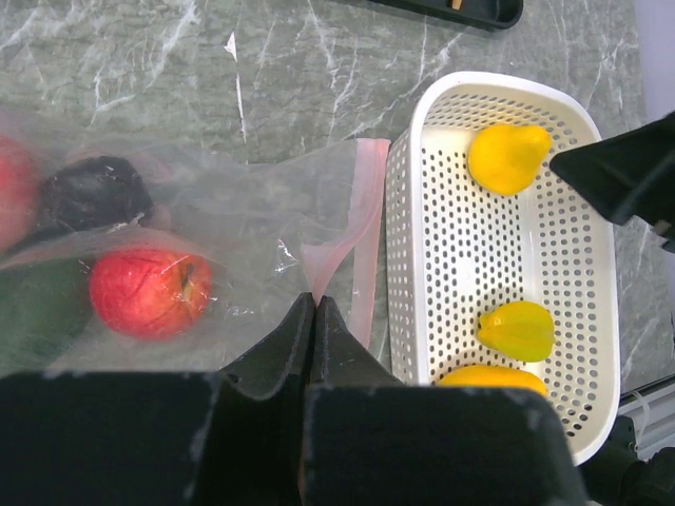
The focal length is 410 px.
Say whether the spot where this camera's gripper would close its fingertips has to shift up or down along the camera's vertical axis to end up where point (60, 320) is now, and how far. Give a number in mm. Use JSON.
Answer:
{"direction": "down", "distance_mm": 29}

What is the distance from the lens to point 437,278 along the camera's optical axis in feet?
1.388

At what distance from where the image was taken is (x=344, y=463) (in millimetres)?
30

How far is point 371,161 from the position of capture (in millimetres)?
406

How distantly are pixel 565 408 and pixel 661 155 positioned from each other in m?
0.290

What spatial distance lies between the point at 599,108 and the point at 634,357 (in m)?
0.345

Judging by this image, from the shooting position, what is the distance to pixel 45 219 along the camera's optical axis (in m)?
0.290

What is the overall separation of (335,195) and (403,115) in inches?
4.65

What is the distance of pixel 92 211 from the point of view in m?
0.303

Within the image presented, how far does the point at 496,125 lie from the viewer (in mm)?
418

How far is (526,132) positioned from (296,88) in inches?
8.59

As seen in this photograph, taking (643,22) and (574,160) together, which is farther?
(643,22)

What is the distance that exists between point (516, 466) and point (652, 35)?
829 mm

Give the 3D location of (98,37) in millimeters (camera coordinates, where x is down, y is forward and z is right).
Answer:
(-168, 315, -183)

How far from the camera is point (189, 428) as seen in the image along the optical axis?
0.105ft

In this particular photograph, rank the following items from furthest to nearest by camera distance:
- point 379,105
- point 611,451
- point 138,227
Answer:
point 611,451 > point 379,105 > point 138,227

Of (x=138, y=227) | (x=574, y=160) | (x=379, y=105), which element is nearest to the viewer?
(x=574, y=160)

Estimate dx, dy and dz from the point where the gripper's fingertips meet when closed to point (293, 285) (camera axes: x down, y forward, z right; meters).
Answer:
(0.009, 0.219, -0.032)

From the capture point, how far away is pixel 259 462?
55 millimetres

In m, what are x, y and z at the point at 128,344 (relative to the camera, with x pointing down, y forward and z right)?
(0.067, 0.309, -0.157)

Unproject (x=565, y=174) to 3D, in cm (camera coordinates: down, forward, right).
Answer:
(-5.8, 29.2, 16.4)

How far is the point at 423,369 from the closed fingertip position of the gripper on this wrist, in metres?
0.193

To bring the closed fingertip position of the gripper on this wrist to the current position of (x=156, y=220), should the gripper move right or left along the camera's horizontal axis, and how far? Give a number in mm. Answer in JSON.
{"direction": "left", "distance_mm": 135}

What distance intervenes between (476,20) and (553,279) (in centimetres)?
30.1

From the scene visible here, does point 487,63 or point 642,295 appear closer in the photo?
point 487,63

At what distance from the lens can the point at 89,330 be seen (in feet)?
0.981

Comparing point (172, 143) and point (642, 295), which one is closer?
point (172, 143)
